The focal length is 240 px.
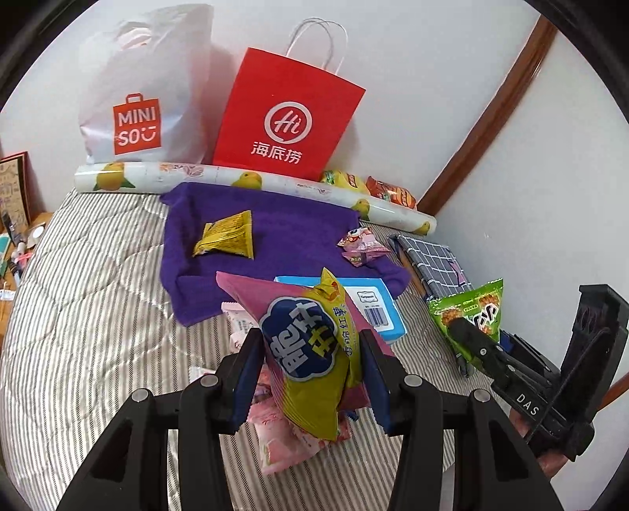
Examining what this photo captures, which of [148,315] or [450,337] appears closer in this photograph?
[450,337]

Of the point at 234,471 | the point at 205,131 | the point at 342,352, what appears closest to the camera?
the point at 342,352

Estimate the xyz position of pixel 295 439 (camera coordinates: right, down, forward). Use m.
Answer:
(-0.014, 0.152, 0.184)

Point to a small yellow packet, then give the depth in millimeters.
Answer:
(226, 236), 291 millimeters

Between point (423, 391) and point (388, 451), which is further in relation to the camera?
point (388, 451)

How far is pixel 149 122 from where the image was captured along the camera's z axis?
0.26 meters

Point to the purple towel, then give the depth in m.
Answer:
[283,232], 0.403 m

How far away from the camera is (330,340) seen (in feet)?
0.33

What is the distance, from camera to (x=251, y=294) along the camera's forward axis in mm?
109

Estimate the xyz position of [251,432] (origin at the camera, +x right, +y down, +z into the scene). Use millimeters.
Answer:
(-57, 153, 190)

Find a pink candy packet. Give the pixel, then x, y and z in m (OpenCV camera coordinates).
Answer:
[362, 246], at (0.085, -0.044, 0.387)

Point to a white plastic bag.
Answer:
(142,90)

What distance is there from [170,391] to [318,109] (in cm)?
46.4

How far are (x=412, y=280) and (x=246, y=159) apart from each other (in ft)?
1.35

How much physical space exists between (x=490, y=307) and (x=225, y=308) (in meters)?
0.27

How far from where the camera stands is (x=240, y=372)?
79mm

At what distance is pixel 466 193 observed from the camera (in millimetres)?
646

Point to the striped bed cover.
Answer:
(98,315)

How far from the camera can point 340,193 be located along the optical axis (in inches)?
18.65

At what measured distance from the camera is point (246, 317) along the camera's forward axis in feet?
0.84

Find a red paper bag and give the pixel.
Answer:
(287, 114)

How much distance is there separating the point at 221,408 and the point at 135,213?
0.37 metres

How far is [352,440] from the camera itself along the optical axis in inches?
8.63
